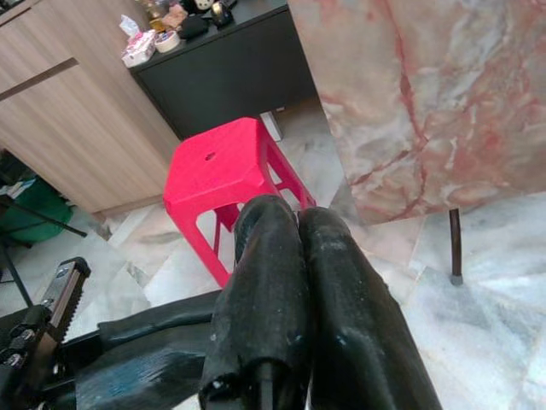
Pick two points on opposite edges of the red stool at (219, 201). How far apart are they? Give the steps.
Actual span ~ 36.4 cm
Opposite edges: (181, 230), (283, 155)
Span in the image = sqrt((283 - 181)**2 + (230 - 155)**2) = 127 px
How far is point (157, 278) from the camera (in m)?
1.29
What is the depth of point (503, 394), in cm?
69.5
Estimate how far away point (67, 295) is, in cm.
14.9
